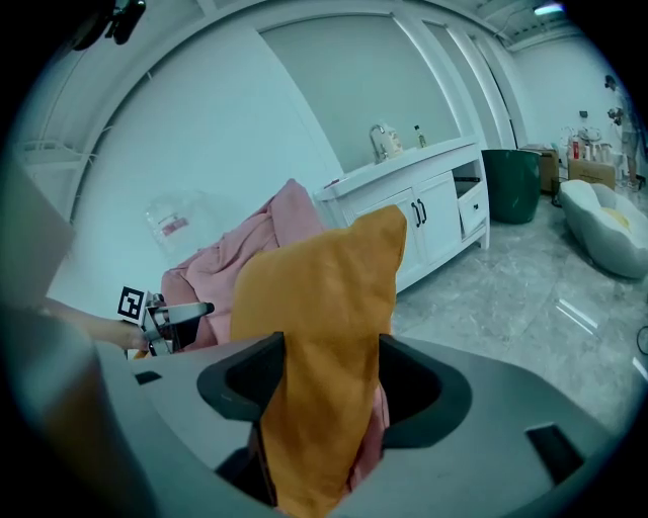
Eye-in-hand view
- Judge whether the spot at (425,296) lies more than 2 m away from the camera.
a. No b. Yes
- a.
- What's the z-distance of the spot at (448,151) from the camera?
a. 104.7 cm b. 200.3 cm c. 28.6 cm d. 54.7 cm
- d.
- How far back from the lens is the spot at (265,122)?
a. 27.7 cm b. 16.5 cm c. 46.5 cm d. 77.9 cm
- d.
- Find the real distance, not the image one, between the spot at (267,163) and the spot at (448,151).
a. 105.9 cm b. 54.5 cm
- a.
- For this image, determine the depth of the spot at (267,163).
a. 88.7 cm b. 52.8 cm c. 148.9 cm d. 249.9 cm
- a.
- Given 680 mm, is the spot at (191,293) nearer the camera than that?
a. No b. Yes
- b.
